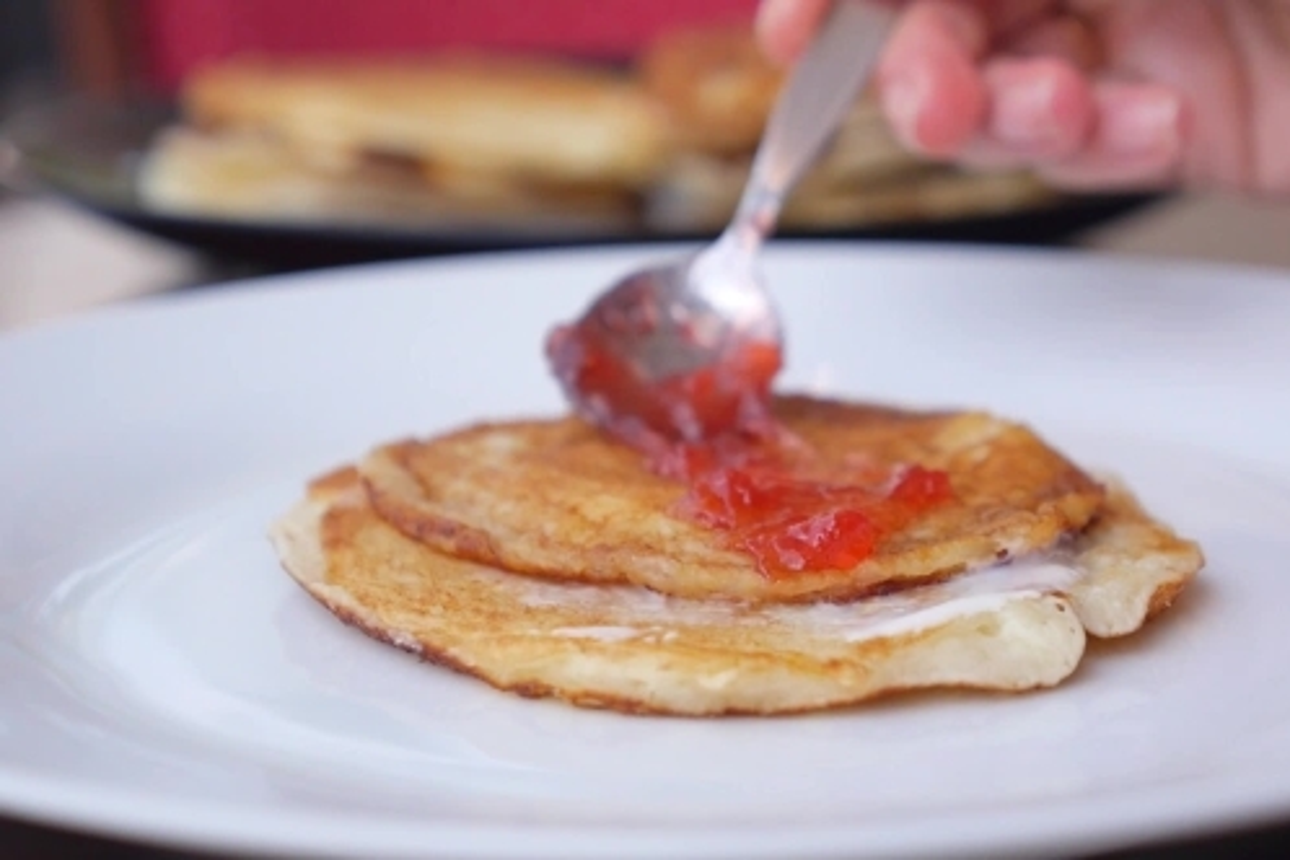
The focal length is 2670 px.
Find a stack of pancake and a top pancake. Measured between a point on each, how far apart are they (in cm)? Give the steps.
Stack of pancake: pixel (692, 599), depth ≈ 36.5 cm
Top pancake: pixel (667, 553), depth ≈ 36.8 cm
Offset across the image ≈ 0.7 cm
Depth offset = 36.8 - 36.5 = 0.3 cm
Distance = √(offset across the image² + depth offset²) = √(0.7² + 0.3²) = 0.8 cm
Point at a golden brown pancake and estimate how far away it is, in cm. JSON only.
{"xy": [724, 633], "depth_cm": 35.1}
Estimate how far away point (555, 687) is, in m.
0.344
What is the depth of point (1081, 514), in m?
0.380
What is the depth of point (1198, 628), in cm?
36.4
